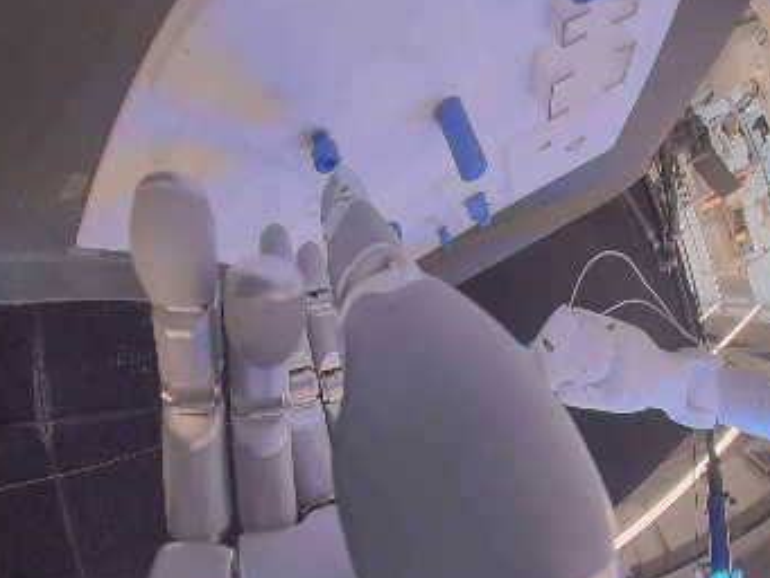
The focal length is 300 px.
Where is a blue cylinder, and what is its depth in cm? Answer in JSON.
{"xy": [457, 129], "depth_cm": 15.6}
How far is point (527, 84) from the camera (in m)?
0.18
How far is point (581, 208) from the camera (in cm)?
61.8
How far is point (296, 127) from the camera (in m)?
0.15
